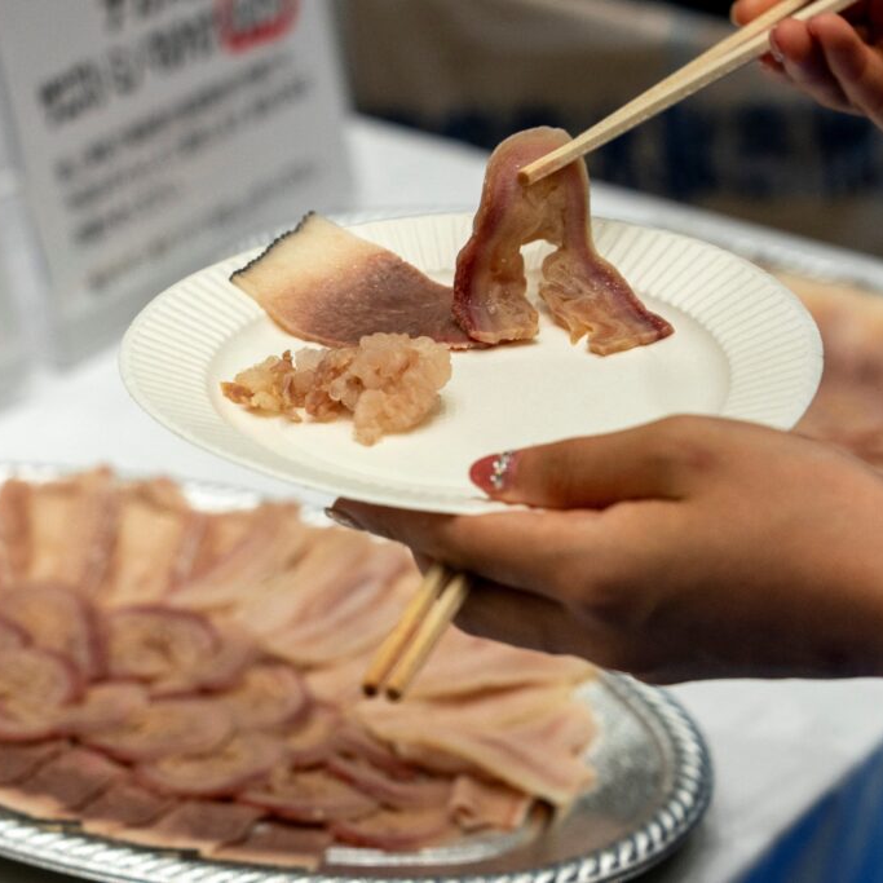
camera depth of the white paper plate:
0.658 m.
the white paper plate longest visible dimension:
0.178 m.
